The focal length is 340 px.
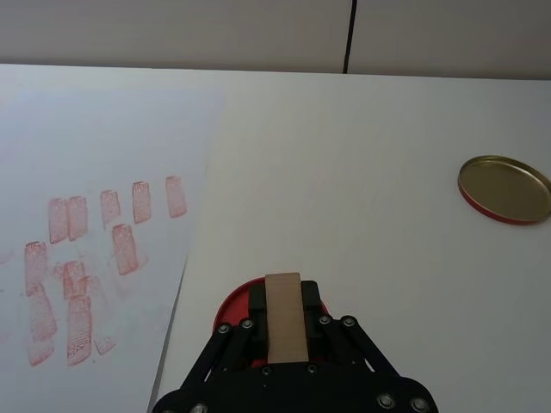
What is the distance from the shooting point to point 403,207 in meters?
0.253

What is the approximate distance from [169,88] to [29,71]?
0.163m

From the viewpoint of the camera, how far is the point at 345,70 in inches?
14.59

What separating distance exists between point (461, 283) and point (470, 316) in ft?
0.070

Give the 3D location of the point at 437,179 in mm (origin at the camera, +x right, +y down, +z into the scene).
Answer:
(132, -22, 271)

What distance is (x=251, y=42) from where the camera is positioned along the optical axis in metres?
0.352

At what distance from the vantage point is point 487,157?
0.276 meters

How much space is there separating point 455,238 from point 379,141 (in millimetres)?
108

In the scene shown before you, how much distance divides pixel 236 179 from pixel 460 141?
0.658 ft

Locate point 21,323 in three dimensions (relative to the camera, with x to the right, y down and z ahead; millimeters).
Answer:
(-147, 68, 196)

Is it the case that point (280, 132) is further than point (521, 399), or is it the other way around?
point (280, 132)

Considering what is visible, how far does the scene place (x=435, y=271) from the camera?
0.718 ft

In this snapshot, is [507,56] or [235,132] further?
[507,56]

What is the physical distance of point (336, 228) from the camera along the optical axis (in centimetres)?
24.1

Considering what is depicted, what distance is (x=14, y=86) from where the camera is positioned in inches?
13.76

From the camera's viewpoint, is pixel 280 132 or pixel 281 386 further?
pixel 280 132

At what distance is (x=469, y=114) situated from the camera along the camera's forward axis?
1.056 ft

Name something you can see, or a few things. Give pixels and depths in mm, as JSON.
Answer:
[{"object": "gold lid", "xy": [505, 188], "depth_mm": 262}, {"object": "stamp", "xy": [284, 317], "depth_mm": 154}]
